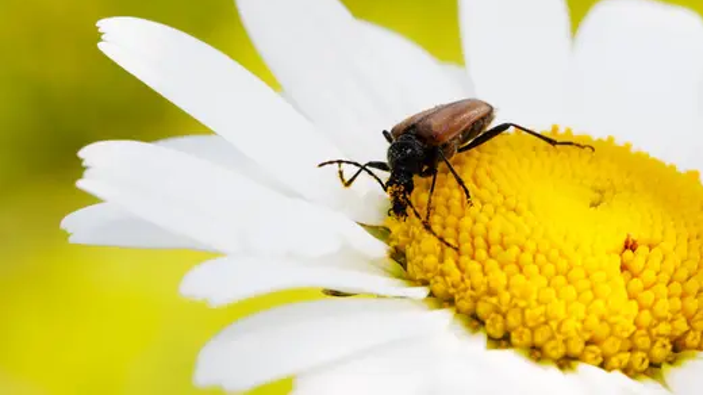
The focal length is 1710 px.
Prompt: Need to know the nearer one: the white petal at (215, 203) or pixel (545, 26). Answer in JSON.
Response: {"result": "white petal at (215, 203)"}

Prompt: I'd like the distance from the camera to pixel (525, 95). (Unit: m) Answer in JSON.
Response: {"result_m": 0.100}

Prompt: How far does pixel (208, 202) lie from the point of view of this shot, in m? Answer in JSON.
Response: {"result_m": 0.076}

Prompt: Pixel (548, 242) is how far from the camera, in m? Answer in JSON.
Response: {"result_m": 0.081}

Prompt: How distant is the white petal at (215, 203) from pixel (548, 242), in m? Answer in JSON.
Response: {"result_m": 0.016}

